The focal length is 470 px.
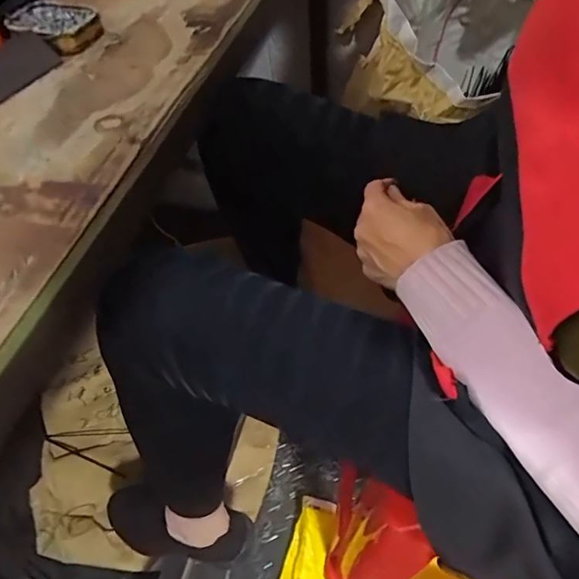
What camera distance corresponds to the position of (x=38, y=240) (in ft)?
1.016

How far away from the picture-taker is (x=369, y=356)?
1.139 feet

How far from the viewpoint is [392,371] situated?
1.126 feet

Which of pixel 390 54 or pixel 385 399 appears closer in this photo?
pixel 385 399

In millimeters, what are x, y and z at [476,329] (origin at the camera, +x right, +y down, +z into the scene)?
(125, 27, 320)

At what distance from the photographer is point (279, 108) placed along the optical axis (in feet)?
1.563

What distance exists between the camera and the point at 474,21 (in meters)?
0.788

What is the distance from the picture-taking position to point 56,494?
0.868 m

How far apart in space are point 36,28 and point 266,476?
798 mm

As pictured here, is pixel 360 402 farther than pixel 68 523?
No

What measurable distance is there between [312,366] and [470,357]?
10.8 centimetres

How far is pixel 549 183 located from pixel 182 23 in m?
0.396

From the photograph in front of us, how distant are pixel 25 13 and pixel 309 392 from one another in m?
0.445

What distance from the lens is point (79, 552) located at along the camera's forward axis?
2.680 feet

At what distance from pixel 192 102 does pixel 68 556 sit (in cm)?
79.5

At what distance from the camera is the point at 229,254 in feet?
2.138

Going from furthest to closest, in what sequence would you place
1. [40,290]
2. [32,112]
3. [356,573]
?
[356,573] → [32,112] → [40,290]

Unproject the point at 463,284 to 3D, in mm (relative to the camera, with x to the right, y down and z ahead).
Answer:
(120, -3, 327)

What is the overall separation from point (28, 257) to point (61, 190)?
0.201 feet

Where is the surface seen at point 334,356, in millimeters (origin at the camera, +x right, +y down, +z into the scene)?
(33, 48, 343)

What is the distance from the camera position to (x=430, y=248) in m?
0.364

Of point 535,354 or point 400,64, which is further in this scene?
point 400,64

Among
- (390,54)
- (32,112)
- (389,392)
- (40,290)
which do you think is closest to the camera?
(40,290)
